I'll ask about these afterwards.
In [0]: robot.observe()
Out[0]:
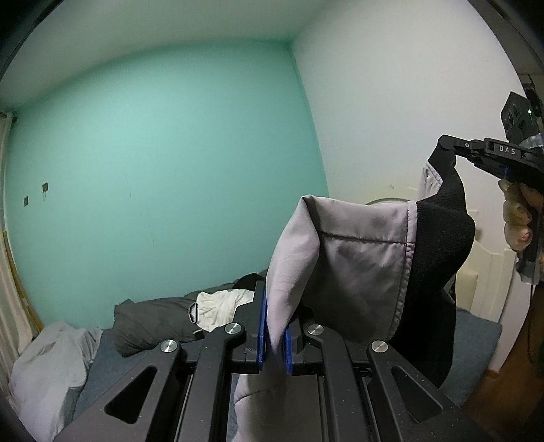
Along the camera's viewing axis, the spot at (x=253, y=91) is 1.356 m out.
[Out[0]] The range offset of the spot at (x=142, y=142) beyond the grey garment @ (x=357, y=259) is 0.988 m.
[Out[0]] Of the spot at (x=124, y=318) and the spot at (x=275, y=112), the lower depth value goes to the spot at (x=124, y=318).
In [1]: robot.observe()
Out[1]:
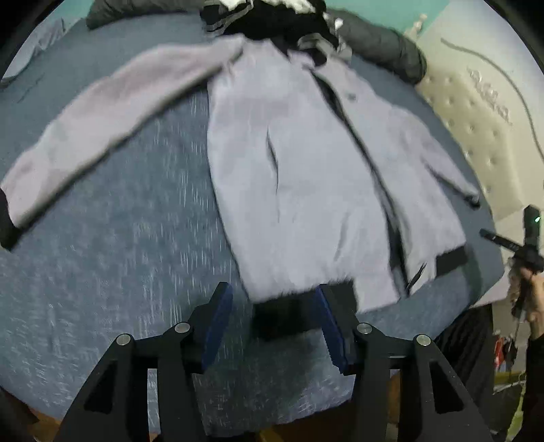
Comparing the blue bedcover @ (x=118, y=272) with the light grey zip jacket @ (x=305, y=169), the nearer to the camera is the blue bedcover.
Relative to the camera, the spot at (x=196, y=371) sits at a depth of 0.061 m.
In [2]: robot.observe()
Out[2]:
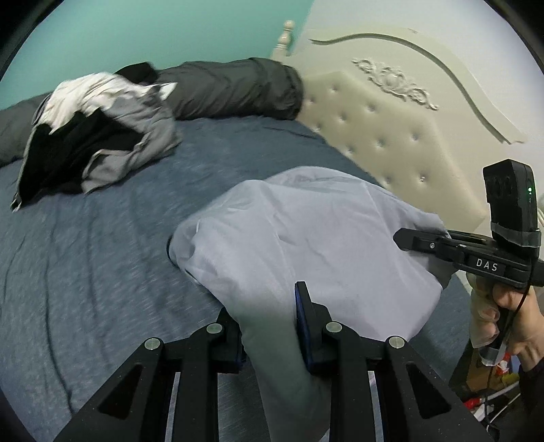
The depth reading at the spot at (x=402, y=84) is 0.469 m.
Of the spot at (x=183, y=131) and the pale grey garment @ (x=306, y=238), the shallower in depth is the pale grey garment @ (x=306, y=238).
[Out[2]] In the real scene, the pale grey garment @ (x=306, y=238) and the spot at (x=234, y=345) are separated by 0.087 m, point to point.
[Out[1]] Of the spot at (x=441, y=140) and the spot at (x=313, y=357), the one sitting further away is the spot at (x=441, y=140).
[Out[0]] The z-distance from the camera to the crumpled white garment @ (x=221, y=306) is 1.075 m.
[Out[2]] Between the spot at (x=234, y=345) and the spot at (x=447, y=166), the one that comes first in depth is the spot at (x=234, y=345).
